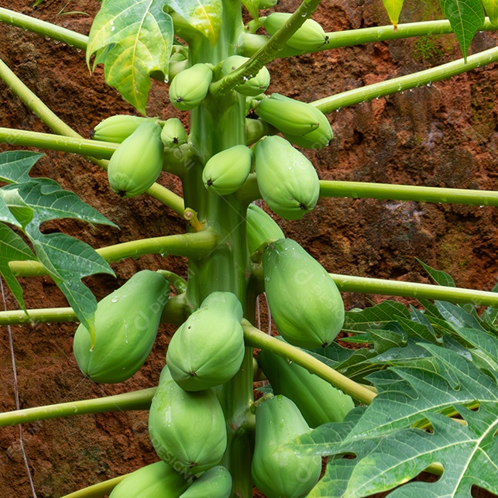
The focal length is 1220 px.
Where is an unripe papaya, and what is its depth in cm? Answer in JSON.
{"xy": [300, 295], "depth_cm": 158.4}
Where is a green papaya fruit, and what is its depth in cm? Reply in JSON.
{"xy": [122, 329], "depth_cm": 160.7}
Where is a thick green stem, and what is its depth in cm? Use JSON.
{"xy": [476, 296], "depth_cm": 167.4}
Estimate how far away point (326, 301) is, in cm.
158.6
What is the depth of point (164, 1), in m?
1.52
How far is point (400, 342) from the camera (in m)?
1.77
